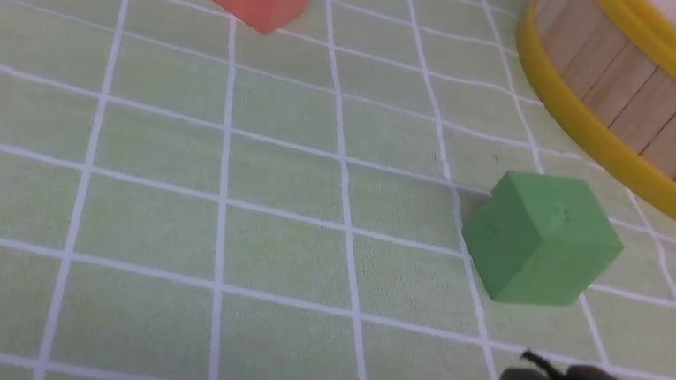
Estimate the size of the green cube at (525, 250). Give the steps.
Physical size ≈ 5.3 cm
Edges: (486, 291), (588, 188)
Apparent size = √((588 - 486)² + (291 - 188)²) = 145 px
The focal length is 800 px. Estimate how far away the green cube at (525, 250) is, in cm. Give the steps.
Depth = focal length · physical size / apparent size = 800 · 5.3 / 145 = 29.2 cm
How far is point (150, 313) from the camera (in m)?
0.24
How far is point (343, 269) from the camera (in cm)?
27.6
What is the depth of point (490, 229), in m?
0.29
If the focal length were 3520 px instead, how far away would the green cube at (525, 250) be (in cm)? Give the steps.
Depth = focal length · physical size / apparent size = 3520 · 5.3 / 145 = 128.7 cm
